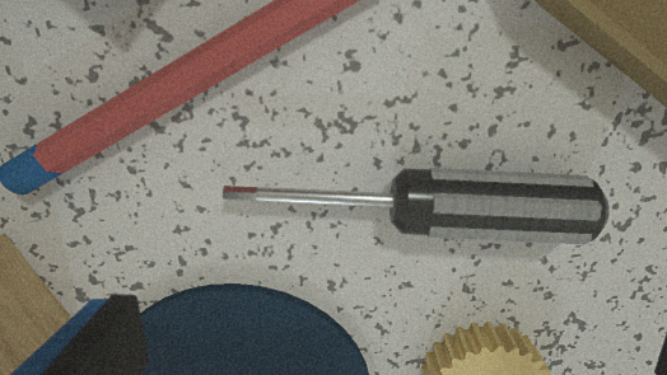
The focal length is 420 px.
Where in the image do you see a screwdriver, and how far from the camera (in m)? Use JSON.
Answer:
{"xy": [470, 204], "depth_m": 0.114}

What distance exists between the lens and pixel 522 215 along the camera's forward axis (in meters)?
0.115

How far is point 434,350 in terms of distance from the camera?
155 millimetres

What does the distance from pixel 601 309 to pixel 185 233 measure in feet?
0.492

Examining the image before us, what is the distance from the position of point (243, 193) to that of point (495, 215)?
0.072 metres

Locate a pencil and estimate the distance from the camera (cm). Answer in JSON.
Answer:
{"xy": [209, 64], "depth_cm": 11.2}

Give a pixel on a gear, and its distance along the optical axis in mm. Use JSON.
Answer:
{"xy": [483, 361], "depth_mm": 145}

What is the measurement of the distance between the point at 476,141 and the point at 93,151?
0.378 ft

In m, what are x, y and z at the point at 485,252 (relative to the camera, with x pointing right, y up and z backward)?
(0.052, -0.022, -0.143)

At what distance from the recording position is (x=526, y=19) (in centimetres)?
11.5

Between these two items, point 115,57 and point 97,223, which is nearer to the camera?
point 115,57

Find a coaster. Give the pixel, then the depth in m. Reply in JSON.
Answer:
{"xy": [247, 348], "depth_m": 0.155}

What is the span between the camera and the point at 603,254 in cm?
14.3

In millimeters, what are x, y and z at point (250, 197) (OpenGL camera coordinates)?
(-24, -3, -123)

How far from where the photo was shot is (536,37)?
0.117 m

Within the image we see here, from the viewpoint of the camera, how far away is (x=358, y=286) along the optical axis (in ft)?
0.489

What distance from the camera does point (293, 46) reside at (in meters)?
0.119

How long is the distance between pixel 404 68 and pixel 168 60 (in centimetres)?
6.8

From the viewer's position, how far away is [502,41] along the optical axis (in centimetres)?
11.8

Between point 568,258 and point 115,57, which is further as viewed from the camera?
point 568,258
